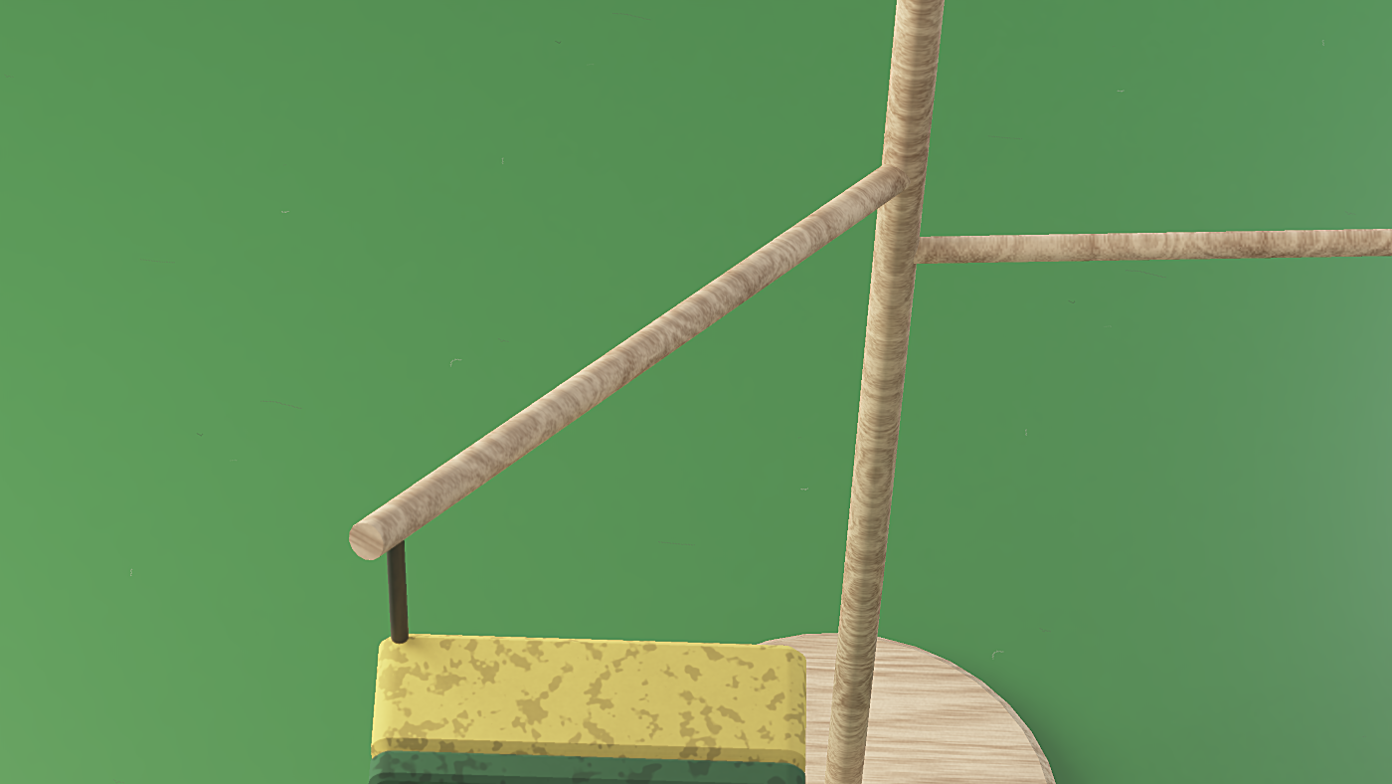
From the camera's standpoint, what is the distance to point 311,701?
111.3 centimetres

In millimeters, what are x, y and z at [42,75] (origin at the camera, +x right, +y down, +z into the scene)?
(-188, -91, 1242)

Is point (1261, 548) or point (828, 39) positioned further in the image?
point (828, 39)

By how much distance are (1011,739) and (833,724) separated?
6.9 centimetres

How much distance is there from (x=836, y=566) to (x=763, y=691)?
401 millimetres

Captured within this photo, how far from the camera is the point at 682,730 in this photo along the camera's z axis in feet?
2.421

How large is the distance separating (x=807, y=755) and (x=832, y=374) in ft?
0.439

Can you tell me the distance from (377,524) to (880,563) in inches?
11.56

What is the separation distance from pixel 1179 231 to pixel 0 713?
0.356 metres

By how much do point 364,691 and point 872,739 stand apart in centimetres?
13.2

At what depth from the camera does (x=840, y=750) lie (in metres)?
1.051

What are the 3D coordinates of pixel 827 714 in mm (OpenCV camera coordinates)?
(33, 82, 1098)

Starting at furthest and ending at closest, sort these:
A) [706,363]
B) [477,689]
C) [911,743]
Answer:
[706,363] > [911,743] > [477,689]

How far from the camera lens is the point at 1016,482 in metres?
1.162

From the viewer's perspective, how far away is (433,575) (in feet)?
3.735

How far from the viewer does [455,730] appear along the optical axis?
73.7cm

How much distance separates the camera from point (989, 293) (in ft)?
3.943

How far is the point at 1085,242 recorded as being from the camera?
2.956 feet

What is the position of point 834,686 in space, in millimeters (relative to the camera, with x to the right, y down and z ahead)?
(33, 71, 1034)

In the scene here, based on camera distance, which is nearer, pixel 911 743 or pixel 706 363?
pixel 911 743

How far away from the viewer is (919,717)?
43.25 inches

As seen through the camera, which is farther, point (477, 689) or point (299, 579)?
point (299, 579)

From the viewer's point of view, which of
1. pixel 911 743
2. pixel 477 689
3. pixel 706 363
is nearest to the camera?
pixel 477 689
